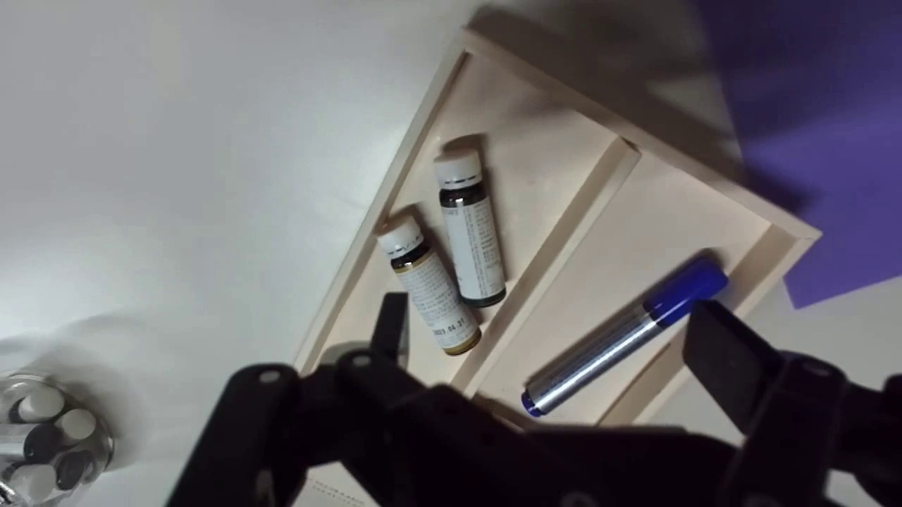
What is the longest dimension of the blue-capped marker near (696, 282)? 12.9 cm
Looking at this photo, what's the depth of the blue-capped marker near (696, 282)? 25.1 cm
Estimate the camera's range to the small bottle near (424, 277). 26.3 cm
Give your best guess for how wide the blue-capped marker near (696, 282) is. 1.8 cm
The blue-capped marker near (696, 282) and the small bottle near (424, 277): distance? 13.3 cm
